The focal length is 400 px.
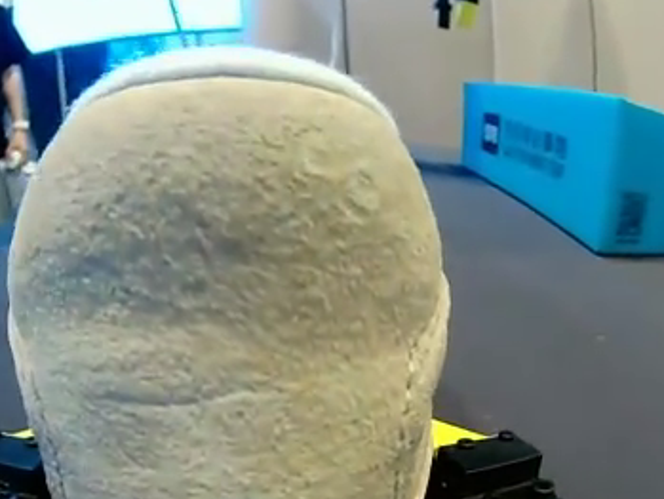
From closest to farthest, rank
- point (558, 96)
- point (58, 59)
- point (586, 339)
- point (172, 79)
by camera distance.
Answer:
point (172, 79), point (586, 339), point (558, 96), point (58, 59)

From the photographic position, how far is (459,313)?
0.742 ft

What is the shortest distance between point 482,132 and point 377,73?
50.95 inches

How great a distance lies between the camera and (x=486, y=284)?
261 mm

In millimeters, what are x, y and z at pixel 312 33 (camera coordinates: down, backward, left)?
(-996, -1664, 47)

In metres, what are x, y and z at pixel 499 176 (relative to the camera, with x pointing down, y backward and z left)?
(-0.100, -0.511, -0.232)

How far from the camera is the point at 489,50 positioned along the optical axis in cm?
153.5

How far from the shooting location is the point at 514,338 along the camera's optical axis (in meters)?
0.204

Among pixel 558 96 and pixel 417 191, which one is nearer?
pixel 417 191

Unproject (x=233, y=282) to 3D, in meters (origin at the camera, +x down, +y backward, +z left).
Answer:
(0.004, -0.051, 0.013)

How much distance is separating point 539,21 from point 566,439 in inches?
79.61

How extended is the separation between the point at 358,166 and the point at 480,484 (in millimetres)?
67

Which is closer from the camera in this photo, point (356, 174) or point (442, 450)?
point (356, 174)

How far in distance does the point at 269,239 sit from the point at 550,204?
42.5 centimetres

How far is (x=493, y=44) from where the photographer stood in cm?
152.1

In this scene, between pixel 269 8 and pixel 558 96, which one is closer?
pixel 558 96

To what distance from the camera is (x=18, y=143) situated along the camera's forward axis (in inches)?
38.78

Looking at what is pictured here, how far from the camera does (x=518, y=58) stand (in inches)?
61.07

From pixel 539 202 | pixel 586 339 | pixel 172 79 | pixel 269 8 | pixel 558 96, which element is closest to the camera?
pixel 172 79

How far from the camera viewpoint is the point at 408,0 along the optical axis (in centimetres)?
151.9

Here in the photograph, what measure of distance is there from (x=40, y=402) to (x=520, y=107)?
0.519 m

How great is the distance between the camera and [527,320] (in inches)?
8.61

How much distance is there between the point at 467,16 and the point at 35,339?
591 mm
